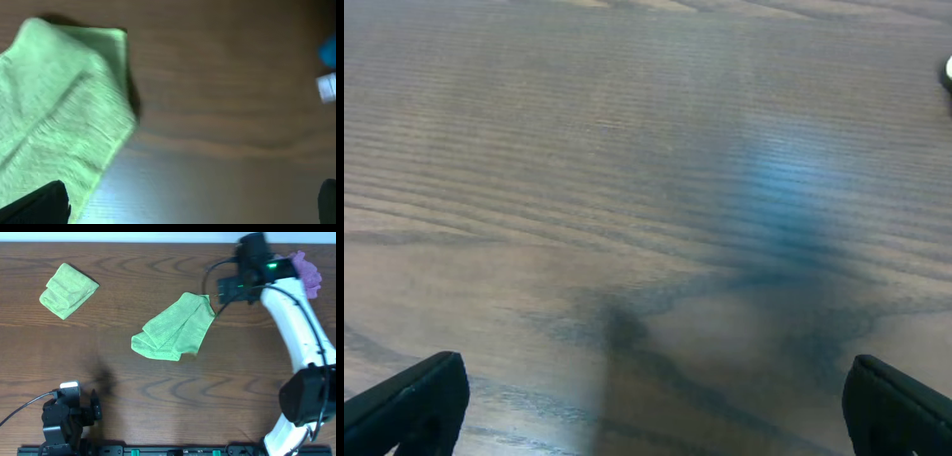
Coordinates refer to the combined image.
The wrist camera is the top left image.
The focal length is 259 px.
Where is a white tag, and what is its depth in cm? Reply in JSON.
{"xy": [331, 86], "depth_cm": 26.0}
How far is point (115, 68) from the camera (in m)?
0.259
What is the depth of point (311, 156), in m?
0.267
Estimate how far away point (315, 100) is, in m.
0.263
